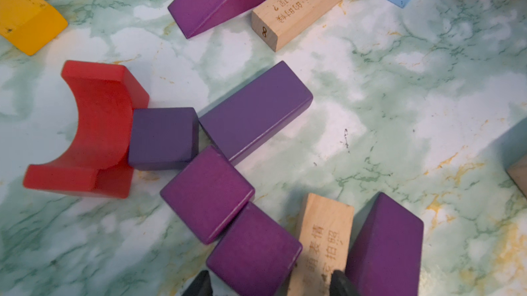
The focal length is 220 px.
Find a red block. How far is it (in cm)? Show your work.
Location: (91, 170)
Edge pixels: (74, 194), (103, 63)
Span in pixels = √((103 − 74)² + (194 − 63)²) = 134 px
Physical span ≈ 5.9 cm
Distance from the camera = focal length × physical span / span in pixels = 220 × 5.9 / 134 = 9.7 cm
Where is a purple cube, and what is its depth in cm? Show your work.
Location: (252, 258)
Edge pixels: (225, 233), (284, 280)
Span in pixels = √((284 − 225)² + (280 − 233)²) = 75 px
Physical span ≈ 3.0 cm
Distance from the camera = focal length × physical span / span in pixels = 220 × 3.0 / 75 = 8.8 cm
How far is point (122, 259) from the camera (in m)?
0.111
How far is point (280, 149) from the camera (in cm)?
13.5
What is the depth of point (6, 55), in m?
0.134
